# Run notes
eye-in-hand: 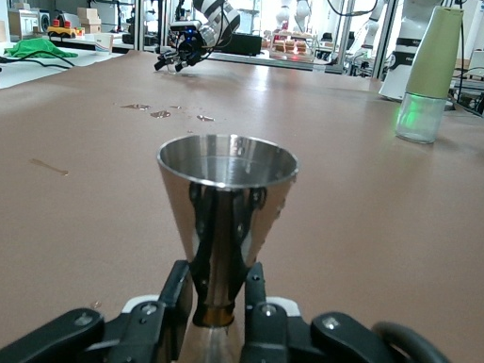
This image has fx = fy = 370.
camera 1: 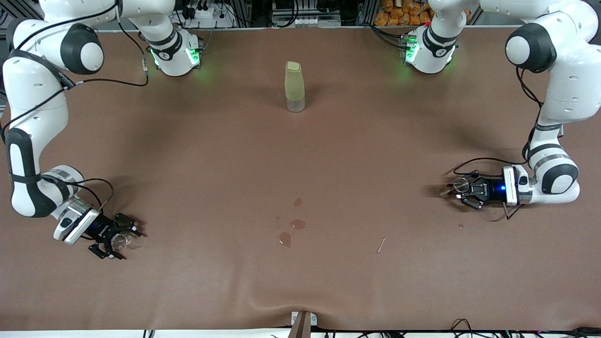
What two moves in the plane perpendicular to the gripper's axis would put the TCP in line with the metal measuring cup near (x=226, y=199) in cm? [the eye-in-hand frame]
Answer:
0.7 to the right; 5.5 up
